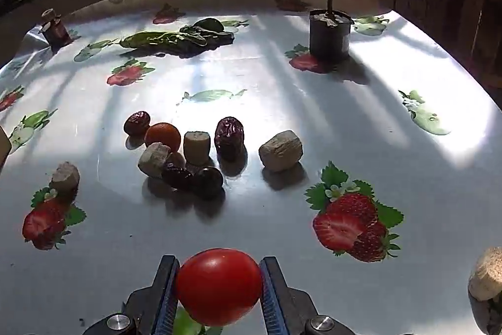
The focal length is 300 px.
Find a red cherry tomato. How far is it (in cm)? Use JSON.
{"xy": [219, 284], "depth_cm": 10.0}
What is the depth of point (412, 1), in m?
0.962
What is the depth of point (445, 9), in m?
0.870
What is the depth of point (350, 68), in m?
0.347
